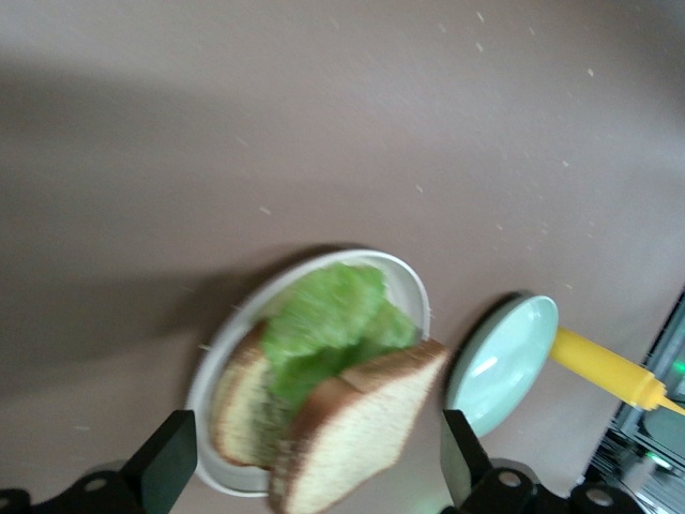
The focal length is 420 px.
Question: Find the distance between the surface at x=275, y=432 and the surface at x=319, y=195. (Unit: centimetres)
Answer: 16.7

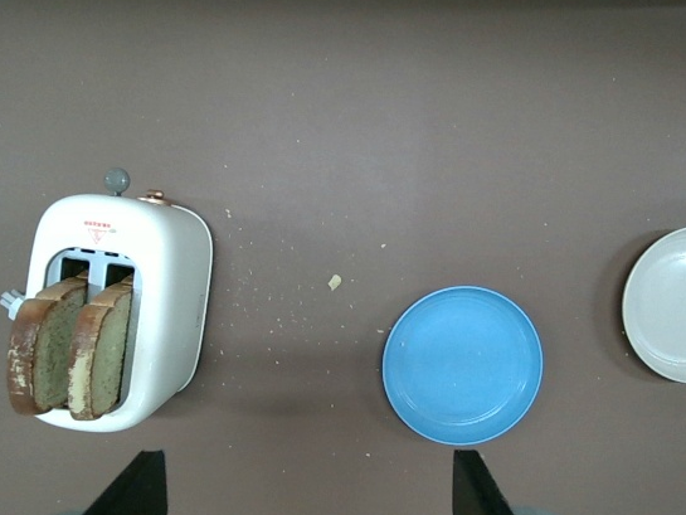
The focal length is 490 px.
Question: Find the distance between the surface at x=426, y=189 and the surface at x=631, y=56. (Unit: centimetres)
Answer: 30.2

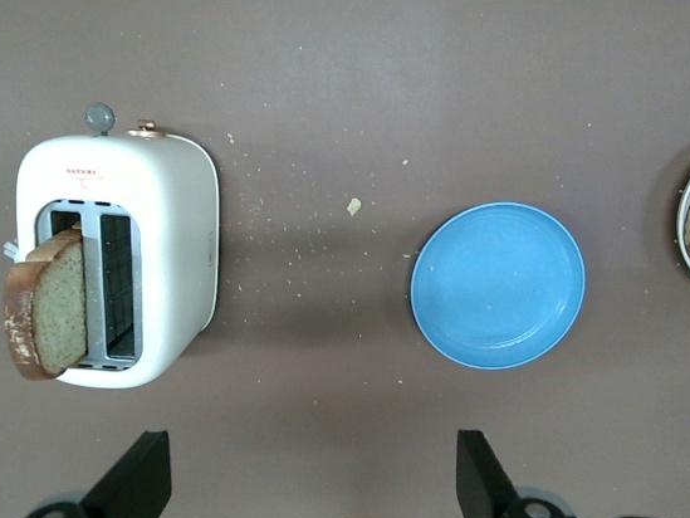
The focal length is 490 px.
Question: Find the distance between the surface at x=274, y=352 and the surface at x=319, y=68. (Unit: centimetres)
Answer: 33.3

